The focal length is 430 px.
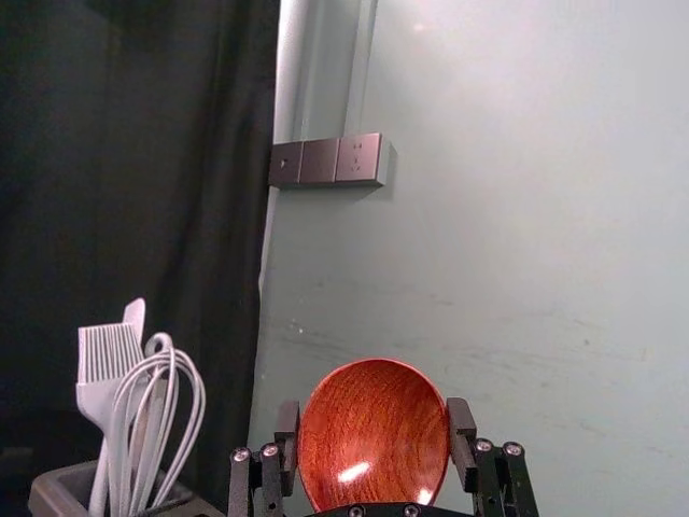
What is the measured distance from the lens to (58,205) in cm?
68.1

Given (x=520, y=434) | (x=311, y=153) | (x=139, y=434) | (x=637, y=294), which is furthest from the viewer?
(x=311, y=153)

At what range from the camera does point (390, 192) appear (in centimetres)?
76.4

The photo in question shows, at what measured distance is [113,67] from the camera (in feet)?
2.322

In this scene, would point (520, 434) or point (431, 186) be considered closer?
point (520, 434)

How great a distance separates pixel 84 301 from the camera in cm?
72.0

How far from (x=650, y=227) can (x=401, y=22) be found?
1.806ft

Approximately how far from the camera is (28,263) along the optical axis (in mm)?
663

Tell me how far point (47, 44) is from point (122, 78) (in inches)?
4.21

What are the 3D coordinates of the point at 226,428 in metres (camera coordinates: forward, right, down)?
(0.854, -0.237, 0.341)

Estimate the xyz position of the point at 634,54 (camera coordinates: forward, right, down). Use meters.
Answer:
(0.578, 0.400, -0.282)

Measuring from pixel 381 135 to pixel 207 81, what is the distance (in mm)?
358

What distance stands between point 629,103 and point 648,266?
8.84 inches

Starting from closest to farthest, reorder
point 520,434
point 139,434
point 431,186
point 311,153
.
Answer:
point 139,434 < point 520,434 < point 431,186 < point 311,153

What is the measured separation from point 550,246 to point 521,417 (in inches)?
9.88

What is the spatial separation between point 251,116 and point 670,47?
2.267ft

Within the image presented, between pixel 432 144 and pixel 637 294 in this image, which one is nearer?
pixel 637 294

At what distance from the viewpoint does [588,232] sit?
0.587m

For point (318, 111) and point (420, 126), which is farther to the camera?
point (318, 111)

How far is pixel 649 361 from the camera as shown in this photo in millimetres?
533

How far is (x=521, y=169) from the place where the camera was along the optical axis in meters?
0.644

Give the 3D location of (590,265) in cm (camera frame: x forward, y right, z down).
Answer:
(58.1, 34.1, 0.8)

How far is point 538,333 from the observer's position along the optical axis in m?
0.607
